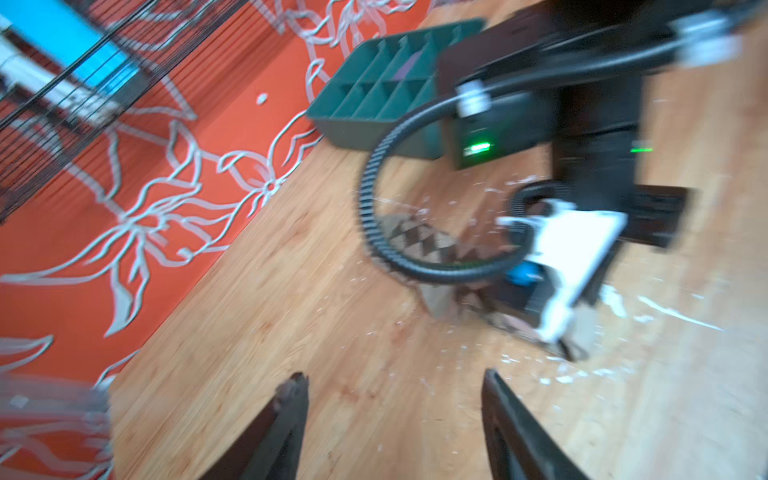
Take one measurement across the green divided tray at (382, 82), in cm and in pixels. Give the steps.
True size ≈ 30.6 cm
Edges: (323, 133), (453, 23)
Apparent size = √((453 - 323)² + (133 - 23)²) = 170 px
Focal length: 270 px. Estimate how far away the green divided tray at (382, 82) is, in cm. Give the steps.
Depth = focal length · true size / apparent size = 270 · 30.6 / 170 = 48.6 cm
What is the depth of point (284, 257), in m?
0.485
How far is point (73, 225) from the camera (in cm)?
43.2
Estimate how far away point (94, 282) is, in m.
0.471
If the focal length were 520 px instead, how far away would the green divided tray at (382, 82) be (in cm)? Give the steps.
Depth = focal length · true size / apparent size = 520 · 30.6 / 170 = 93.6 cm
